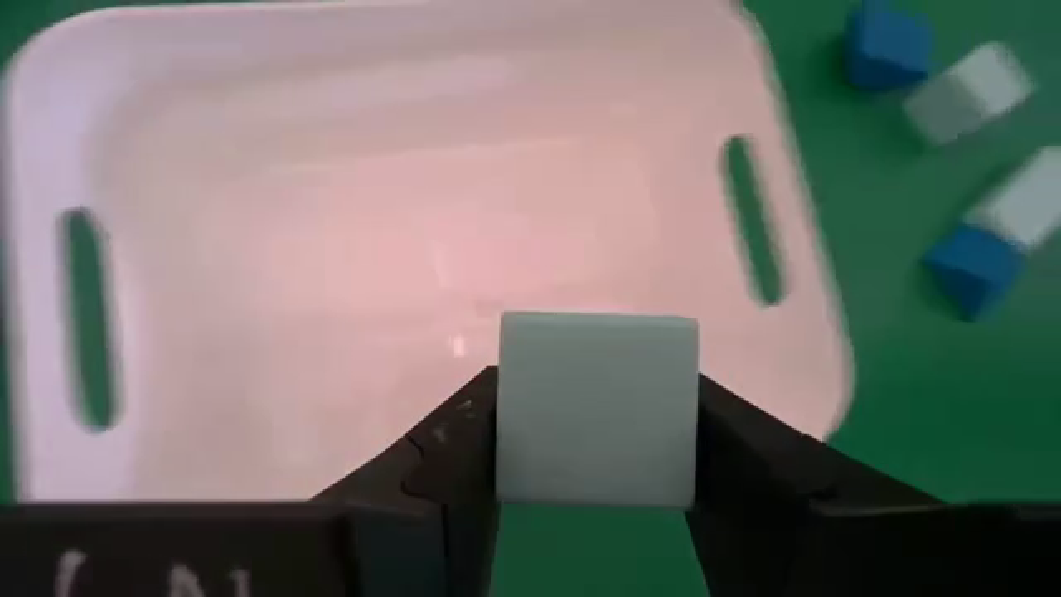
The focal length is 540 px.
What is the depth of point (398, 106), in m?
0.19
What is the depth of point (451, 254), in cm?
22.0
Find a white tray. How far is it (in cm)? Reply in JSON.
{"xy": [367, 174], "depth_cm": 21.8}
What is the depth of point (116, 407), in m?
0.19
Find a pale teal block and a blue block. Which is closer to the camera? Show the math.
Pale teal block: pixel (599, 370), depth ≈ 8.6 cm
Blue block: pixel (973, 262), depth ≈ 25.1 cm
Compare the depths: 8.6 < 25.1
Answer: pale teal block
